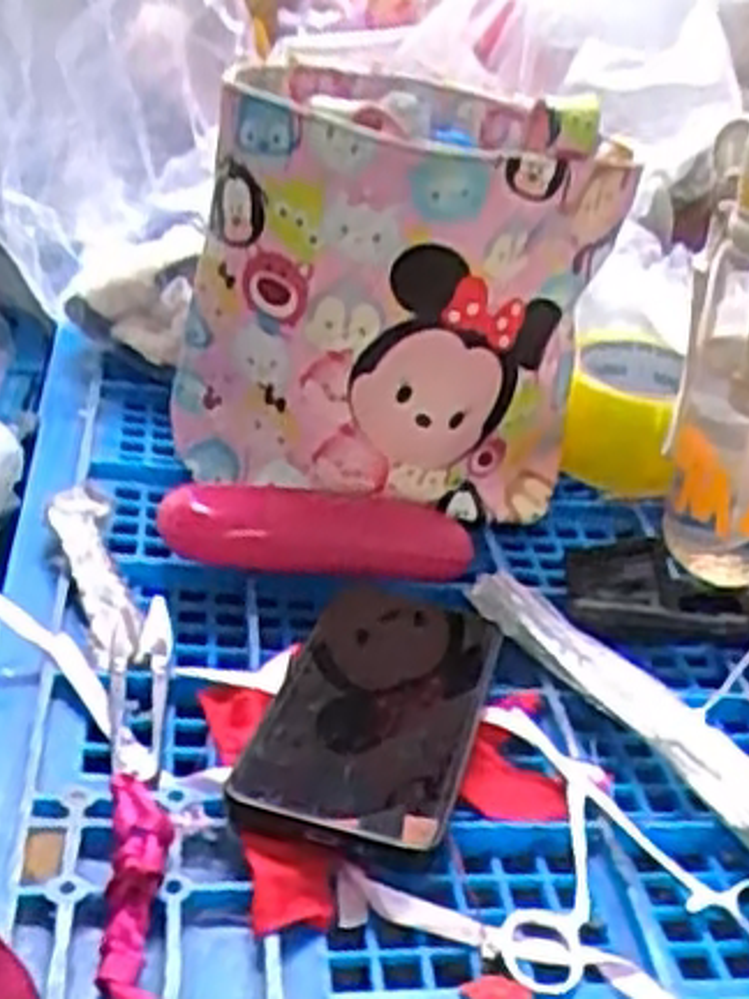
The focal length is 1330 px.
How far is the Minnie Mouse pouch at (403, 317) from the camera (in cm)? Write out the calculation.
Edges: (438, 84), (377, 495)
Physical span ~ 21.2 cm
Span in the image = sqrt((438 - 377)**2 + (495 - 84)**2) = 416 px
Distance from the camera = focal length * physical span / span in the image = 1330 * 21.2 / 416 = 67.8 cm
